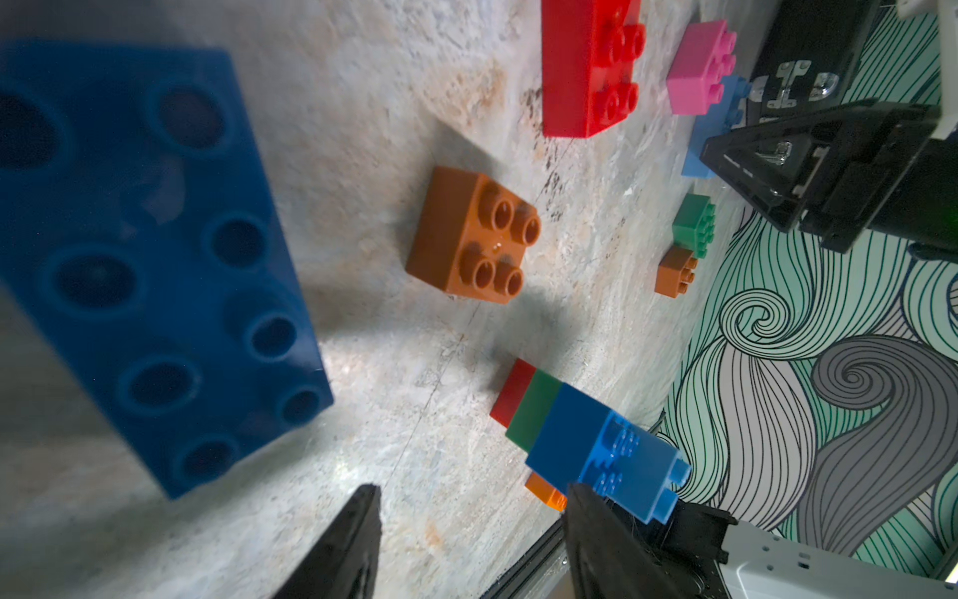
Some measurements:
<question>If paper is unrolled rightward across the image from beyond both, which of the brown brick seen at (471,235) or the dark blue brick seen at (129,258) vanishes under it second?</question>
<answer>the brown brick</answer>
<question>Because of the dark blue brick seen at (129,258), which side of the frame is the safe lane, right or left?</question>
<answer>right</answer>
<question>If a cord tied at the lens exactly reached the dark blue brick seen at (129,258), would it be too short for the brown brick seen at (471,235)?</question>
<answer>yes</answer>
<question>If two balls were rolled at equal speed straight from the camera, one to the brown brick seen at (471,235) and one to the dark blue brick seen at (129,258), which object would be hit later, the brown brick seen at (471,235) or the dark blue brick seen at (129,258)?</question>
<answer>the brown brick</answer>
